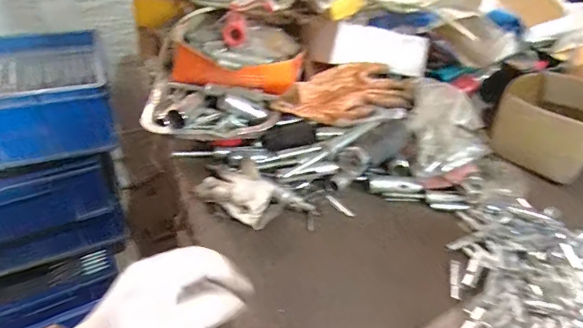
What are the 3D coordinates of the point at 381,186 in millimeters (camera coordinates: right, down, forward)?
(121, 30, 549)

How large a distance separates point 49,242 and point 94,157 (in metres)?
0.271

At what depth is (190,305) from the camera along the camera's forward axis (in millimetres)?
322

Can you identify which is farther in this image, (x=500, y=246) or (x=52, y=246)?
(x=52, y=246)

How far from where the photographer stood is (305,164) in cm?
53.2

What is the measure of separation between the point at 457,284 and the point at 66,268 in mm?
959

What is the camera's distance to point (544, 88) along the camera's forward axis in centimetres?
68.1

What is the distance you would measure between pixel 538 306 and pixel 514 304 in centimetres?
2.0

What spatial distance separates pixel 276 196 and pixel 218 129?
5.16 inches

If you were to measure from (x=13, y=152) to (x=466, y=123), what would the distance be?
77.0 centimetres

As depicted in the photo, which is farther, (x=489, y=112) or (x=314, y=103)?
(x=489, y=112)

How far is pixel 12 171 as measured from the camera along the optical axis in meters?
0.754

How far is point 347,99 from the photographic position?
605 mm

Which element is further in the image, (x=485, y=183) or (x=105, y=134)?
(x=105, y=134)

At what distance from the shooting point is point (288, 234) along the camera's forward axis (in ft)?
1.575

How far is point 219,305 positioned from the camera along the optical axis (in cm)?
32.6

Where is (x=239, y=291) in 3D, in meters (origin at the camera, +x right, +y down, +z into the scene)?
(-0.043, 0.104, 0.336)

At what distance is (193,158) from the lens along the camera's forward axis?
1.896ft

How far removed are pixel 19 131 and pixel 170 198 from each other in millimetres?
758

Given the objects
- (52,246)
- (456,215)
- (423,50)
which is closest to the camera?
(456,215)

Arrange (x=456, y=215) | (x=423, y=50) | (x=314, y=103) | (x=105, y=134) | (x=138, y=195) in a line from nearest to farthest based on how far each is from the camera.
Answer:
1. (x=456, y=215)
2. (x=314, y=103)
3. (x=423, y=50)
4. (x=105, y=134)
5. (x=138, y=195)

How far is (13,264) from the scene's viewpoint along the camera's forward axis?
91.7cm

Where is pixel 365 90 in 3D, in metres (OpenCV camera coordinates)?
(0.110, -0.109, 0.609)
